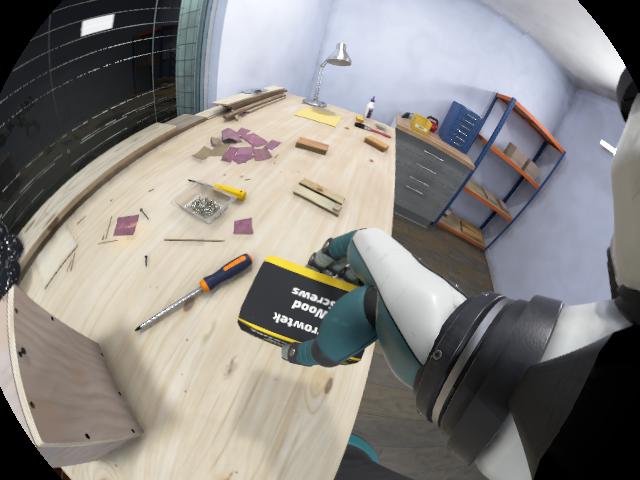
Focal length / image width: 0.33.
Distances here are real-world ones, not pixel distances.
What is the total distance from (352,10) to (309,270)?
2.50m

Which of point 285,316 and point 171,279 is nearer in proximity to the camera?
point 285,316

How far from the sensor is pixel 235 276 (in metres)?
0.36

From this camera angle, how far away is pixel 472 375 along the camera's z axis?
39 millimetres

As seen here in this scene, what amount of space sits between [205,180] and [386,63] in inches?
83.73

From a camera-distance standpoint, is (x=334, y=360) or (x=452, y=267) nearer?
(x=334, y=360)

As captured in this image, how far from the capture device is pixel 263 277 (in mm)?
179

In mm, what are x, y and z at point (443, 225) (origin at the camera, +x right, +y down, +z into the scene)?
(1431, -168, 2171)

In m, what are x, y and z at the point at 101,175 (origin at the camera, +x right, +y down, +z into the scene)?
(-0.660, -0.195, 0.373)

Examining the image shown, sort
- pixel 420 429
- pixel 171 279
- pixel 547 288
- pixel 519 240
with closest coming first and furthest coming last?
pixel 171 279, pixel 420 429, pixel 547 288, pixel 519 240

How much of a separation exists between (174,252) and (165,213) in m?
0.12

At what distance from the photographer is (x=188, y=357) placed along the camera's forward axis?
24.8cm

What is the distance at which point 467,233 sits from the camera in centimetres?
214.7

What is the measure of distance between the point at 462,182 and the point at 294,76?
5.931 ft

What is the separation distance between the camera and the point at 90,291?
0.23 m

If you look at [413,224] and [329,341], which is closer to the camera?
[329,341]

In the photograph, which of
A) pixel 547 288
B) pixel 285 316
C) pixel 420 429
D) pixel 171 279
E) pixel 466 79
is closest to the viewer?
pixel 285 316

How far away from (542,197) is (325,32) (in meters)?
2.90

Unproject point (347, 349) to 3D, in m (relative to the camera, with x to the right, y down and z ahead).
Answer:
(0.014, 0.056, 0.098)

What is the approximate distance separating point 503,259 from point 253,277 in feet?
8.93

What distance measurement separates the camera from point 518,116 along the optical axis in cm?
127.8

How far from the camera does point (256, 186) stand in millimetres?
531

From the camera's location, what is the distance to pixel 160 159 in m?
0.53
